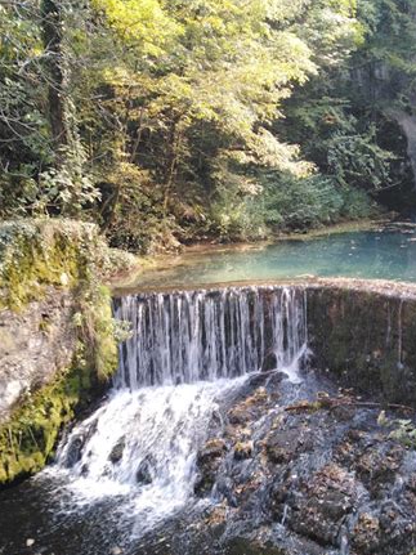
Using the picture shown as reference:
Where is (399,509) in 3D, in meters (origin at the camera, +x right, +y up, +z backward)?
(1.84, -2.22, -4.85)

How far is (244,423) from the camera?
666 centimetres

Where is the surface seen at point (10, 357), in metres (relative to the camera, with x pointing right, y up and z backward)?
(-2.31, -0.94, -6.30)

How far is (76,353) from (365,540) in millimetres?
4354

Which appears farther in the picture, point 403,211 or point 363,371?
point 403,211

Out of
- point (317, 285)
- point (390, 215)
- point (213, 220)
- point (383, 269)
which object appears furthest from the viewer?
point (390, 215)

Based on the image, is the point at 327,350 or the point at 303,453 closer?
the point at 303,453

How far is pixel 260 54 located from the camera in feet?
37.1

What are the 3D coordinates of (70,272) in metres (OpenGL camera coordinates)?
(-1.88, 0.07, -7.29)

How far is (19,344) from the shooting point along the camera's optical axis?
6.44 m

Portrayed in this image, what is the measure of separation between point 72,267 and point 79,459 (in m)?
2.54

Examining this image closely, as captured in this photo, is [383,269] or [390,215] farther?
[390,215]

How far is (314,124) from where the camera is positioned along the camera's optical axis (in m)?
16.6

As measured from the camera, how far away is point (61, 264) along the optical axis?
7.18m

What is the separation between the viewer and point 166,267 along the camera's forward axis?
1118 centimetres

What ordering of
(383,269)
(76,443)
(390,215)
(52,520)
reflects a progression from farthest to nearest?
(390,215)
(383,269)
(76,443)
(52,520)

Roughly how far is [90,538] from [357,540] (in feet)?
8.47

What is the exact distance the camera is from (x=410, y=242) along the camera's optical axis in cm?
1348

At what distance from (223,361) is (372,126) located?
12357 millimetres

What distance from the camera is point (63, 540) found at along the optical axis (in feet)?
17.0

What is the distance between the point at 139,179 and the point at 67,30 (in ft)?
13.2

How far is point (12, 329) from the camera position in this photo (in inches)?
251

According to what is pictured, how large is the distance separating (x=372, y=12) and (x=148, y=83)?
413 inches
